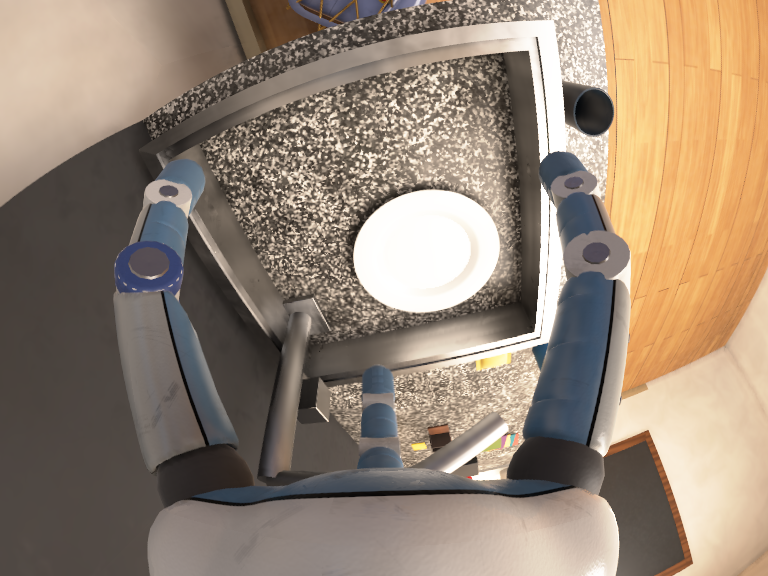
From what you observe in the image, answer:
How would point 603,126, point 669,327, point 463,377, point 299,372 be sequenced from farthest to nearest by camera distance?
point 669,327 → point 463,377 → point 299,372 → point 603,126

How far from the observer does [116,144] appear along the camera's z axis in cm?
33.3

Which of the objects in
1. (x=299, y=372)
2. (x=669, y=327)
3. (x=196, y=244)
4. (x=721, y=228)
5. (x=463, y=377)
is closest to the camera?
(x=196, y=244)

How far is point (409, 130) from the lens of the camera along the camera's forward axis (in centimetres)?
44.1

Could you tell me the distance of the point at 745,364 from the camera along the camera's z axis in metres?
2.208

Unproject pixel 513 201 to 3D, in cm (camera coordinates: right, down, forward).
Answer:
(22.0, -14.7, 51.7)

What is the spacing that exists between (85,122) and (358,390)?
0.875m

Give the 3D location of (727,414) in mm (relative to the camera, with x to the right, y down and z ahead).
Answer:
(3915, 1442, 2063)

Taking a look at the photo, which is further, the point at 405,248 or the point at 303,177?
the point at 405,248

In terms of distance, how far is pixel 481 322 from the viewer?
65.7 cm

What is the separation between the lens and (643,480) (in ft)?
6.909

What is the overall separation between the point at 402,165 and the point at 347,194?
98 millimetres

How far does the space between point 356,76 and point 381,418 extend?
1.124 ft

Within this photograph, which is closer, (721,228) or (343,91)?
(343,91)

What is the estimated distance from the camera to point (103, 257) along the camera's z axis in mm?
307

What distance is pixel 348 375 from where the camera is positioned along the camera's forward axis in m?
0.664

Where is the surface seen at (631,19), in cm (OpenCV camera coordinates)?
(112.4, -121.9, 82.6)

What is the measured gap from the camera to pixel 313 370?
68.0 cm

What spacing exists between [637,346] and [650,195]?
5.268 feet

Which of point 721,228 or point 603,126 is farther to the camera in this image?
point 721,228

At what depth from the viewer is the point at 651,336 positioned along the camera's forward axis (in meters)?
2.270

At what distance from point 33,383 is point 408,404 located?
34.84 inches

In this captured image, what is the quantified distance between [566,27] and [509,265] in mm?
441
